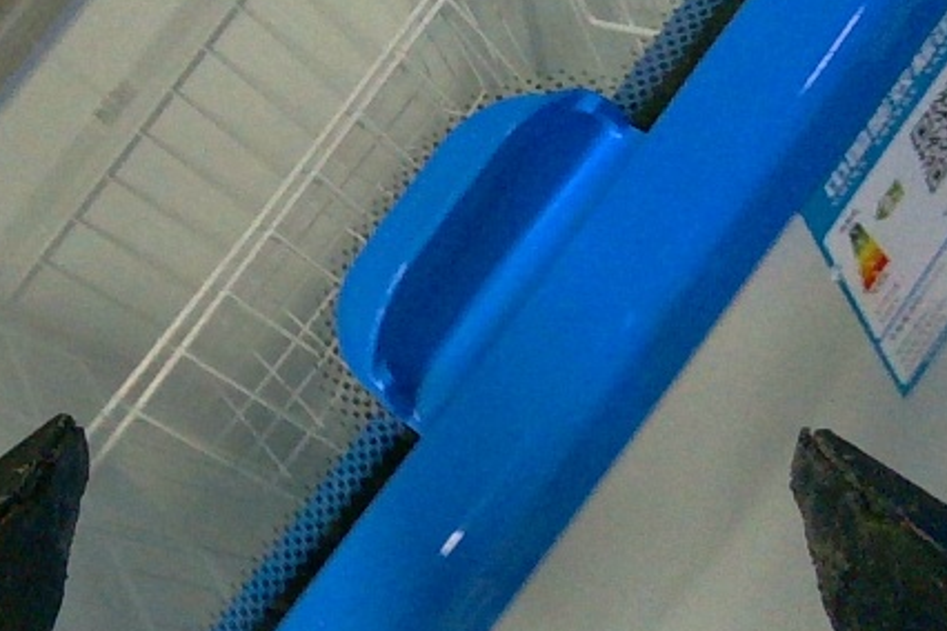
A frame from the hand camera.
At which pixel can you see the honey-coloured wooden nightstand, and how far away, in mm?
Not found.
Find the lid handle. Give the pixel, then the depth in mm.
(483, 245), 183 mm
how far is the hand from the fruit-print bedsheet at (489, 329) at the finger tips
Can't see any fruit-print bedsheet.
